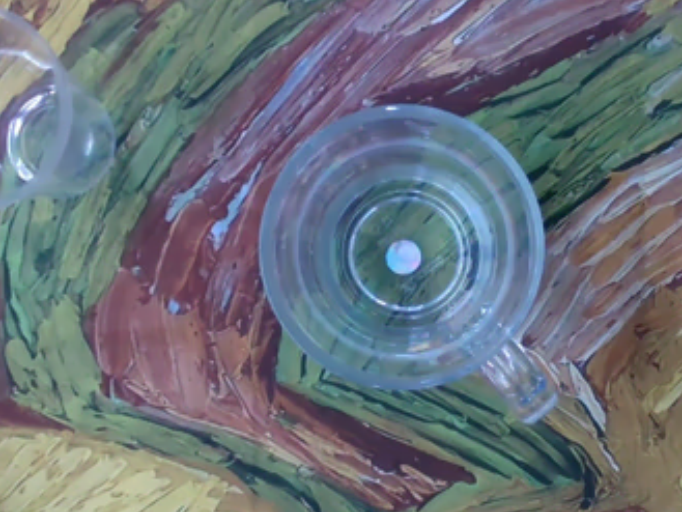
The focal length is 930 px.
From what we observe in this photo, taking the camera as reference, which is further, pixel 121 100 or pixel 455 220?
pixel 121 100

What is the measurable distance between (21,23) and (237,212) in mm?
122

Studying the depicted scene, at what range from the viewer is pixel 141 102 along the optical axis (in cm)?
43.6

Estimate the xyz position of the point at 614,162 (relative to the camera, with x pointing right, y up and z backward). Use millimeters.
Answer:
(124, 43, -417)

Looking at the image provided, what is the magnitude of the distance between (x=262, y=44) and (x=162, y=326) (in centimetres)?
13.5

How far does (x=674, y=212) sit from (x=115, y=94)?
0.259 metres

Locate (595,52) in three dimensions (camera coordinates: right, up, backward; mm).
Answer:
(116, 93, -419)

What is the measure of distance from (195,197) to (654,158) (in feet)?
0.685

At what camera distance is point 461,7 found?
16.72 inches

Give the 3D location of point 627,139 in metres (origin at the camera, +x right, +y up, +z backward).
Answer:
(0.130, 0.053, -0.417)

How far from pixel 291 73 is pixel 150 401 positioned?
161 millimetres

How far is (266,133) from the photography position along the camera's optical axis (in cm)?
43.1

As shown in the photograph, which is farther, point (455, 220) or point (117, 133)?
point (117, 133)

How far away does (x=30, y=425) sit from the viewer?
436 mm

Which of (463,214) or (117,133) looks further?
(117,133)

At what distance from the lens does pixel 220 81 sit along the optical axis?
43.3cm

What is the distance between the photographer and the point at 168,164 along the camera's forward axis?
17.08 inches

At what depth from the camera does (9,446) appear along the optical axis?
437mm

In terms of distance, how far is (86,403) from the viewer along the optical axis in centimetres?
43.5

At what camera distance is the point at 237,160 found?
1.415 feet

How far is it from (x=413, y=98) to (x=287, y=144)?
0.061m
